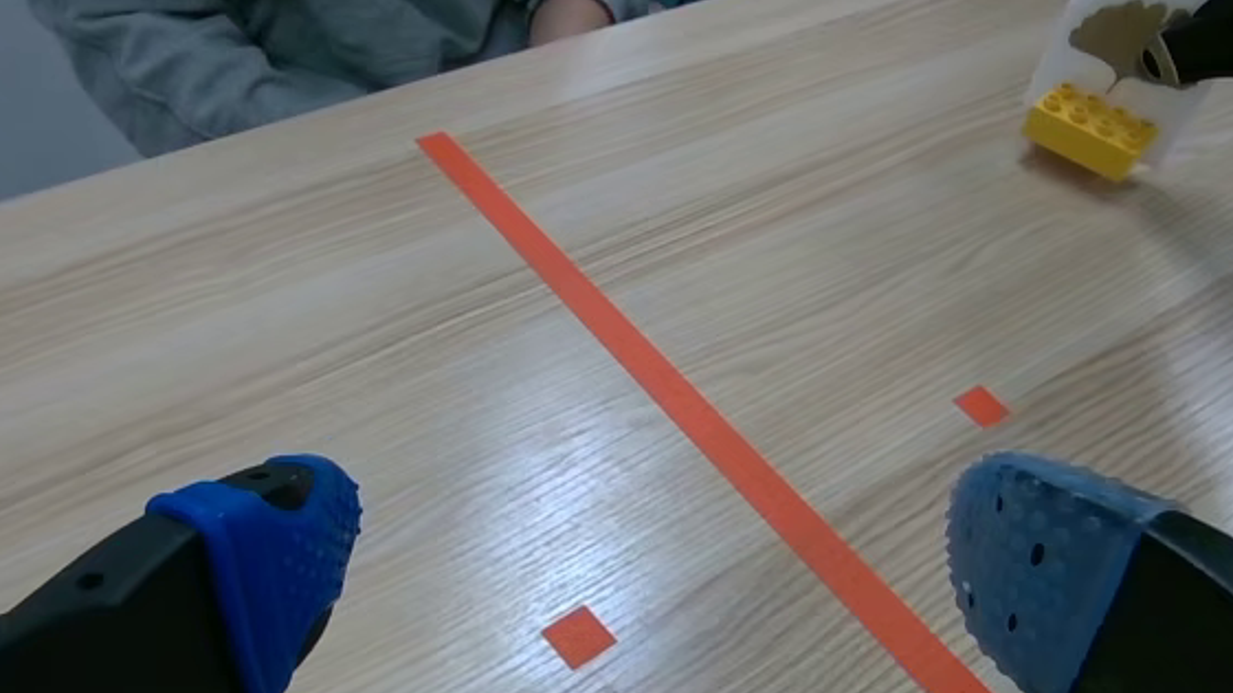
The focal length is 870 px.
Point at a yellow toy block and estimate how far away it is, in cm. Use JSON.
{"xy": [1078, 126], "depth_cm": 48.6}
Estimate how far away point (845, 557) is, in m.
0.338
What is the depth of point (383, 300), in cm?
42.6
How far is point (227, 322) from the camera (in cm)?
41.5
